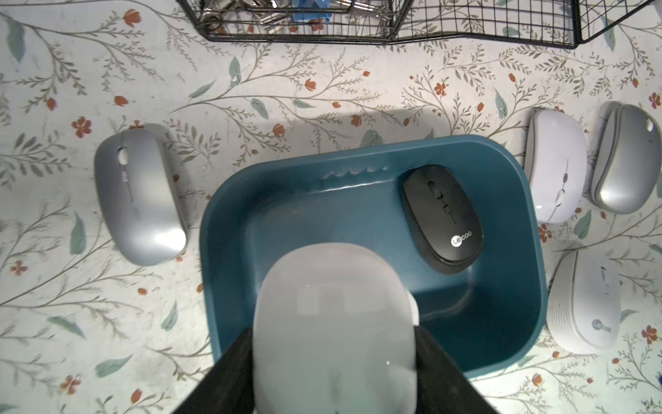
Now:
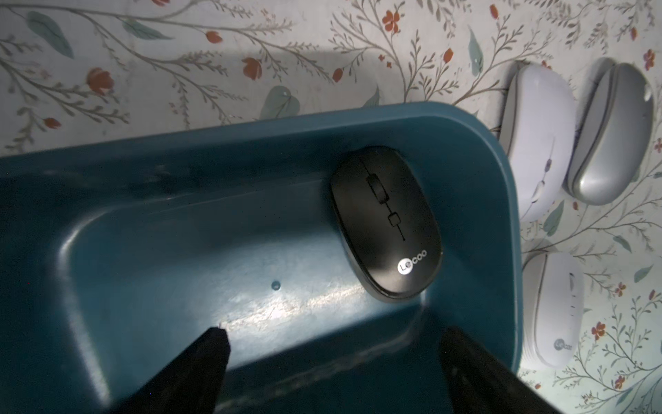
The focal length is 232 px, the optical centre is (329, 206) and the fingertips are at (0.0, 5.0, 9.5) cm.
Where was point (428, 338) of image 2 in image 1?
[474, 308]
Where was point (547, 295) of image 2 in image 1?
[581, 283]
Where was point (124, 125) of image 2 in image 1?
[287, 153]
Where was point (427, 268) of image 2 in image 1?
[472, 244]
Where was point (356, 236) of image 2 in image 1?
[421, 219]
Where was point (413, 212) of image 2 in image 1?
[460, 205]
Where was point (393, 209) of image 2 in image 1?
[446, 203]
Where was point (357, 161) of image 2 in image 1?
[420, 173]
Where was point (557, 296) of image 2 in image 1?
[590, 284]
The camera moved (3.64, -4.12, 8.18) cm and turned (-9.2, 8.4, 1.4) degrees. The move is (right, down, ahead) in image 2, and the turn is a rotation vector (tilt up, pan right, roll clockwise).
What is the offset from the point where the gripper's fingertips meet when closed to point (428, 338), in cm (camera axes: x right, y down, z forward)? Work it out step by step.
Same point in image 1: (474, 308)
Lens distortion: small
With the camera's turn undone = (474, 308) rotated by (9.2, -8.4, -1.4) degrees = (426, 258)
Disparity in y = 258 - 338 = -80 px
Pixels from centre = 258 - 206 = 52 px
Depth = (focal length × move down - pixels from centre × move ahead) / disparity = (232 × (-4.12) - 52 × 8.18) / (-80) = (-955.84 - 425.36) / (-80) = -1381.2 / (-80) = 17.3 cm
Right of the camera ≈ 7.4 cm
Down from the camera ≈ 9.3 cm
From the fingertips = (right, down, depth) - fingertips = (7.4, 9.3, 17.3) - (0.0, 5.0, 9.5) = (7.4, 4.3, 7.8) cm
If I closed now, would that point be between the fingertips? no
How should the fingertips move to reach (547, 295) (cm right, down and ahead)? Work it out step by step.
Same point in image 1: (581, 283)
Lens distortion: small
With the camera's turn undone = (581, 283) rotated by (9.2, -8.4, -1.4) degrees = (511, 232)
Disparity in y = 232 - 295 = -63 px
Pixels from centre = 232 - 206 = 26 px
Depth = (focal length × move down - pixels from centre × move ahead) / disparity = (232 × (-4.12) - 26 × 8.18) / (-63) = (-955.84 - 212.68) / (-63) = -1168.52 / (-63) = 18.5 cm
Right of the camera ≈ 17.5 cm
Down from the camera ≈ 6.7 cm
From the fingertips = (right, down, depth) - fingertips = (17.5, 6.7, 18.5) - (0.0, 5.0, 9.5) = (17.5, 1.7, 9.0) cm
If I closed now, would that point be between the fingertips? no
